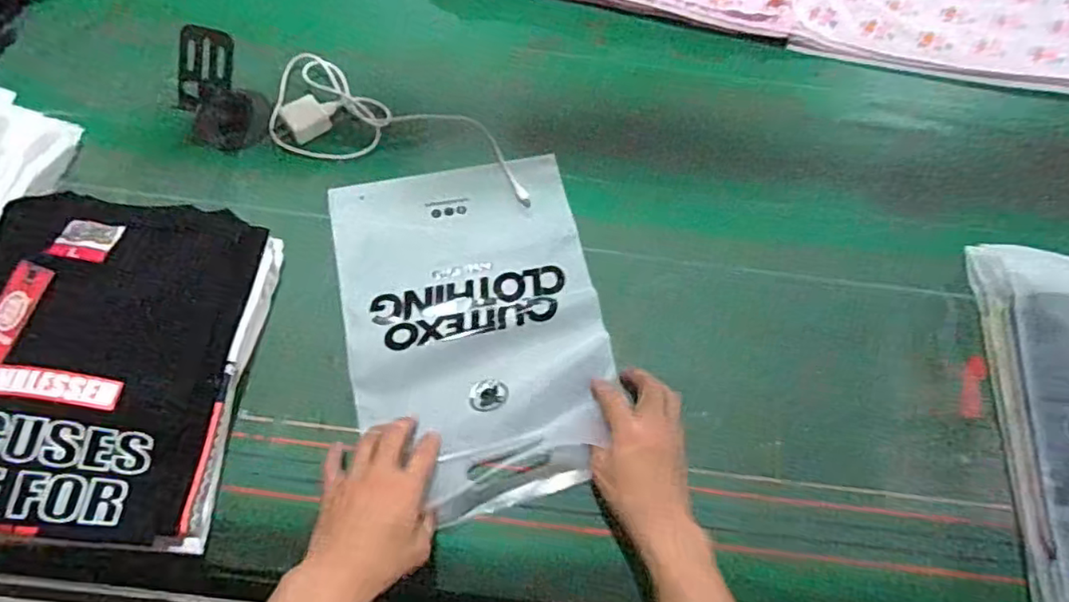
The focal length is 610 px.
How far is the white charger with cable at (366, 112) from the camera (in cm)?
67.3
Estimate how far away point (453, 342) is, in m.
0.602
